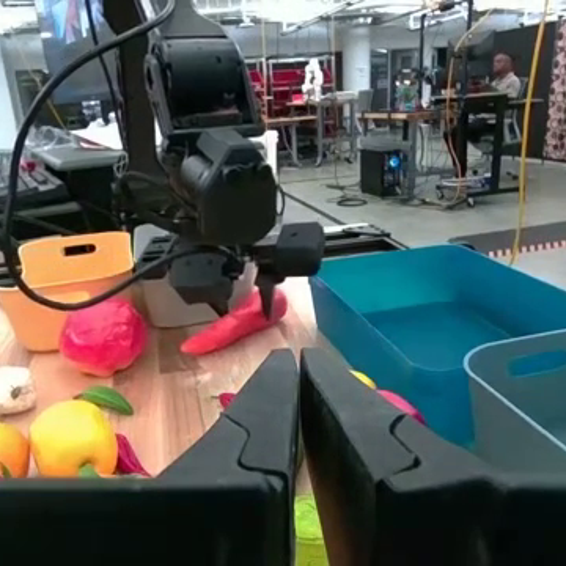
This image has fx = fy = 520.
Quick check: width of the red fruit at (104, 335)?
I'd estimate 3.2 in.
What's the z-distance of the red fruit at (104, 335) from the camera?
I'd say 18.5 in.
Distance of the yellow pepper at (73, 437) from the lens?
Approximately 12.8 in.
